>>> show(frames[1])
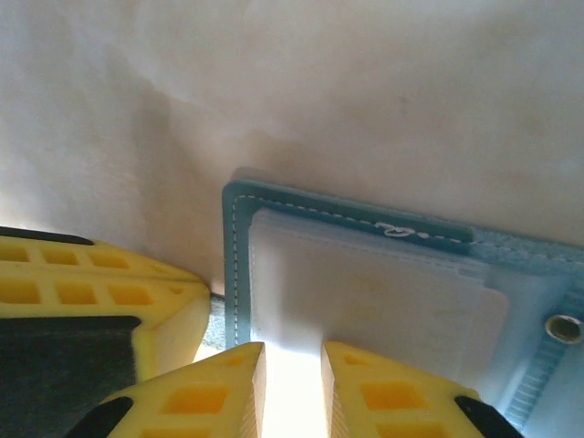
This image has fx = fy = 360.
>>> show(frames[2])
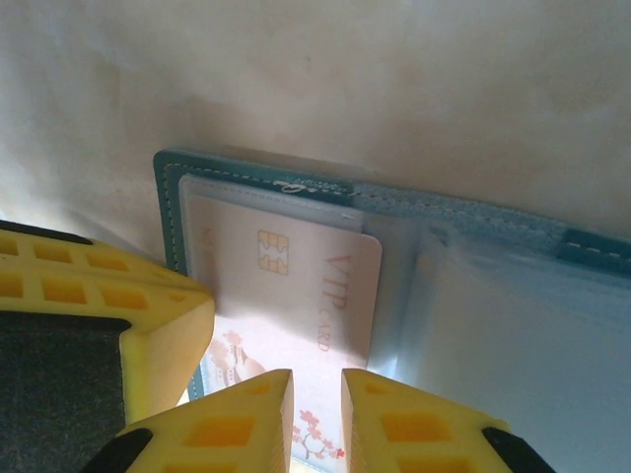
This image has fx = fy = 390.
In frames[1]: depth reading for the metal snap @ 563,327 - 7 cm.
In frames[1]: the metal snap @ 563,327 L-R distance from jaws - Right: 5 cm.
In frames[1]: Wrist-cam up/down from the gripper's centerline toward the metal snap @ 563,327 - Up.
